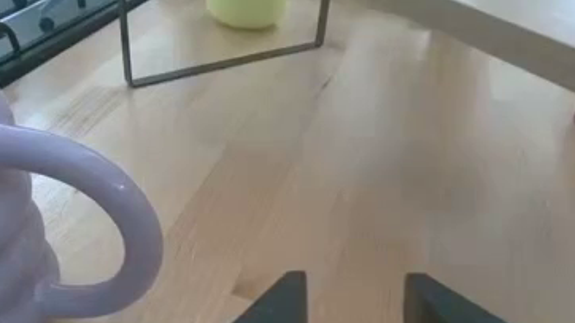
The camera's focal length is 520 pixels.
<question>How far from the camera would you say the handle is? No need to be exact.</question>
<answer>About 16 cm</answer>
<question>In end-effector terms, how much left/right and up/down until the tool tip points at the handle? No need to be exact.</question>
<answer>Left: 10 cm, then up: 2 cm</answer>
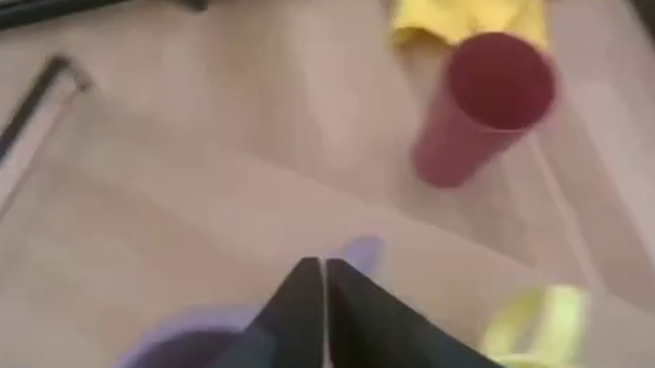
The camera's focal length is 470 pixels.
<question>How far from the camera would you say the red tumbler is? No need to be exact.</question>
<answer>About 37 cm</answer>
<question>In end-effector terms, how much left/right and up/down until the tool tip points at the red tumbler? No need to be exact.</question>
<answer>Right: 16 cm, then up: 0 cm</answer>
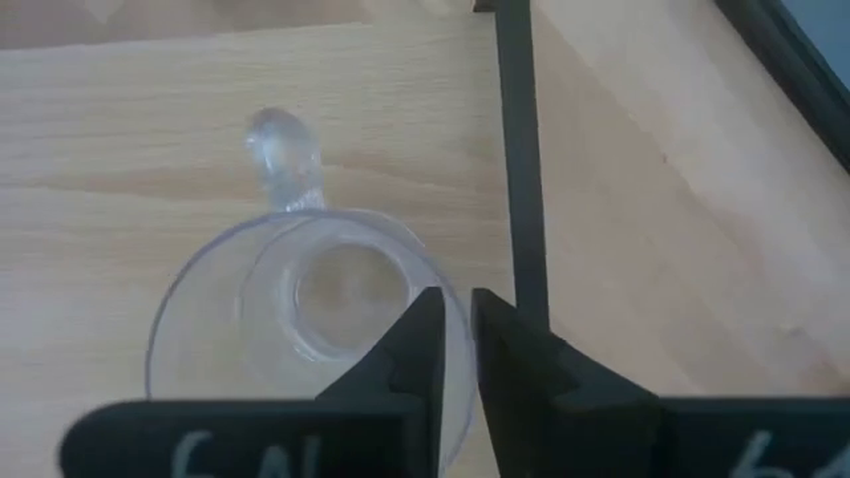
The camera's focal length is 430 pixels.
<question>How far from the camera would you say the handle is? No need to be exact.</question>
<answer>About 17 cm</answer>
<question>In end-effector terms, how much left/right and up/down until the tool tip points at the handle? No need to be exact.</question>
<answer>Left: 7 cm, then up: 3 cm</answer>
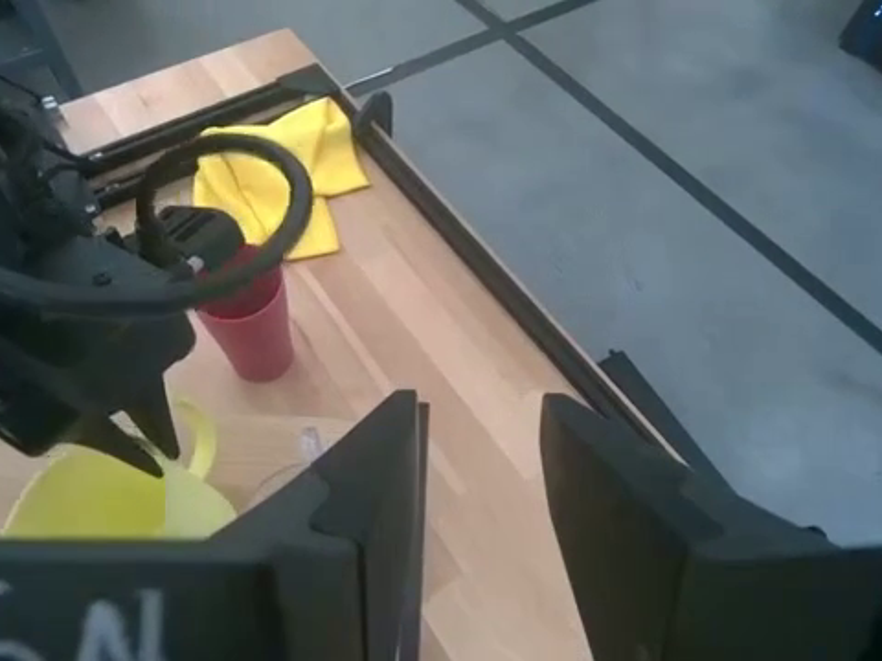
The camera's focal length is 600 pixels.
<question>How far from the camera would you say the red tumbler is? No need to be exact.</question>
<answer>About 47 cm</answer>
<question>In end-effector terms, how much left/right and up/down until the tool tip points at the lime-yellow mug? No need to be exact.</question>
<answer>Left: 17 cm, then down: 13 cm</answer>
